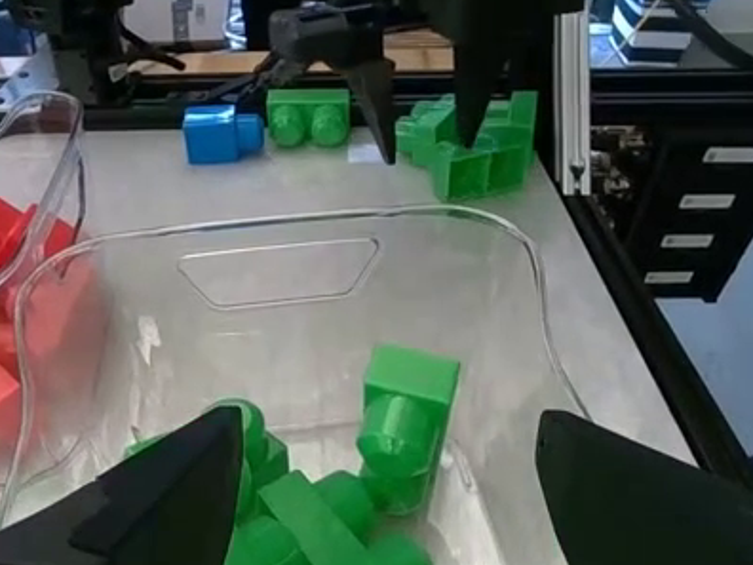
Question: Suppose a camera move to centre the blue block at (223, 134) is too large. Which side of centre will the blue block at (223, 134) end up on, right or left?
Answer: Right

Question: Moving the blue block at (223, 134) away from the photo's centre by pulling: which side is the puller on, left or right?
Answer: Left

